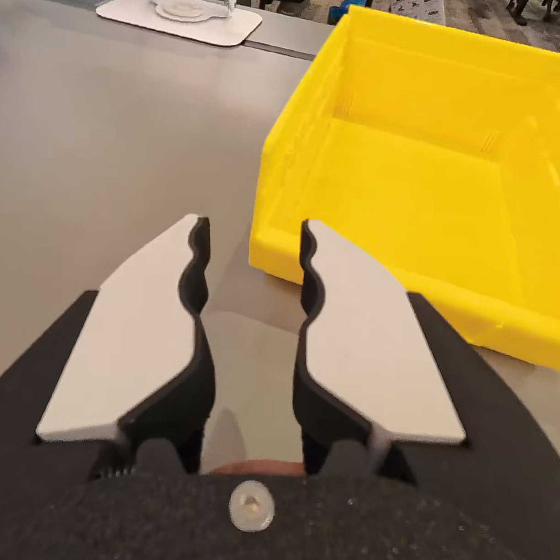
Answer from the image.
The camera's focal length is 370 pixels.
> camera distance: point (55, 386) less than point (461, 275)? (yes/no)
yes
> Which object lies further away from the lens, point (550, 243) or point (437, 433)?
point (550, 243)
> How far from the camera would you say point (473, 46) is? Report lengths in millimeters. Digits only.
345
